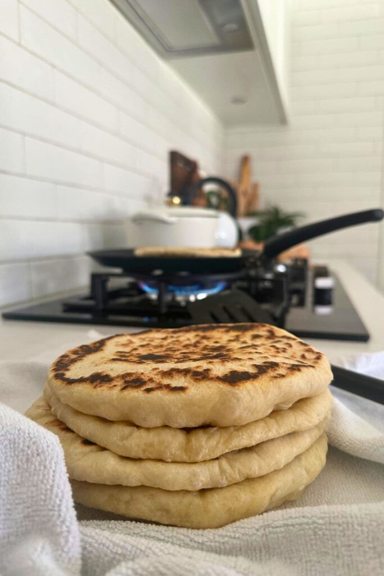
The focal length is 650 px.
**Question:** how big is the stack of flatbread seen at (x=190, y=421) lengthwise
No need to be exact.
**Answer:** 175 millimeters.

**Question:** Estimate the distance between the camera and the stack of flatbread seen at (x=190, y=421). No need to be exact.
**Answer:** 377 millimeters.

